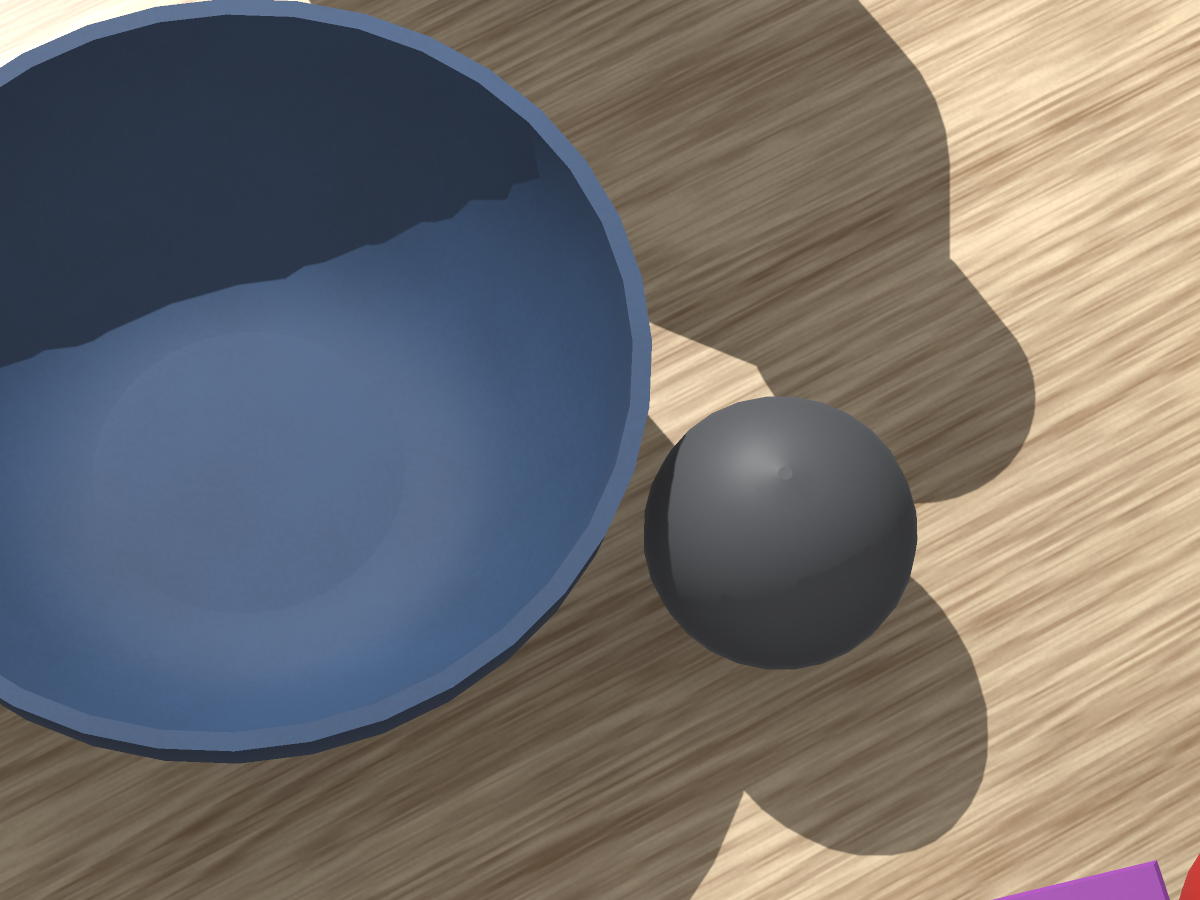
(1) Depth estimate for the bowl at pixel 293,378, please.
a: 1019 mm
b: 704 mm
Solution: b
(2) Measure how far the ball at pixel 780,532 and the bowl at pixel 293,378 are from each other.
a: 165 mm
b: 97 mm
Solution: b
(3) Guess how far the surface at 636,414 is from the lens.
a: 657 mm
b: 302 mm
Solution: a
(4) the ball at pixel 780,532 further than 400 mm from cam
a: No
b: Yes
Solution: b
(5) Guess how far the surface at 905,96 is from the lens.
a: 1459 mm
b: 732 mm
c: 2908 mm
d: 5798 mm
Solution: b
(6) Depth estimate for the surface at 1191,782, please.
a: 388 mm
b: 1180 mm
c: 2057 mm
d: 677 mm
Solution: d
